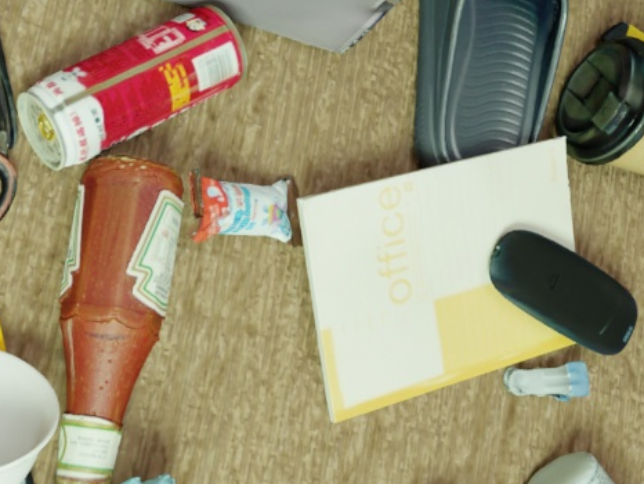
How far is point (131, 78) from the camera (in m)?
0.73
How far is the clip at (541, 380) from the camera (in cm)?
85.1
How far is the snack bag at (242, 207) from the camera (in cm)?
77.3
